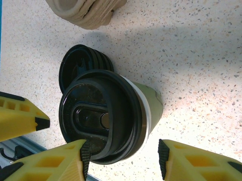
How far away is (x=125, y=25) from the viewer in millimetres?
250

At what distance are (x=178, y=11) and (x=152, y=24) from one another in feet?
0.13

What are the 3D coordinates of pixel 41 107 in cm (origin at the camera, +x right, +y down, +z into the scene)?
(-20.6, 3.9, 37.6)

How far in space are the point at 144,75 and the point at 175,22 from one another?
89mm

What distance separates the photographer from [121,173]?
0.868 feet

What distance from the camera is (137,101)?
0.12m

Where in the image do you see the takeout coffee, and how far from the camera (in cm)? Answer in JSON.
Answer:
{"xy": [113, 120], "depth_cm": 11.1}

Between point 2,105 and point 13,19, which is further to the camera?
point 13,19

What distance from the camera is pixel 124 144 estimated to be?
0.13m

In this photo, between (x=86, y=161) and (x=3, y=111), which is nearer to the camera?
(x=86, y=161)

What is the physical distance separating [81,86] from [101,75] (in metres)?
0.02

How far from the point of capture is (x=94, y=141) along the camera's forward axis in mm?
128

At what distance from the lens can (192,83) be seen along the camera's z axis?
8.00 inches

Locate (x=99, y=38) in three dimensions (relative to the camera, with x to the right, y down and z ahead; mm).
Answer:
(-41, -101, 278)

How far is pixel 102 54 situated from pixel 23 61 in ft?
0.97

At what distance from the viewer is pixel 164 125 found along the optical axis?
224mm

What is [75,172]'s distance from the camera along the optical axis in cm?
7.0

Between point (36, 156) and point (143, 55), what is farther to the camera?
point (143, 55)
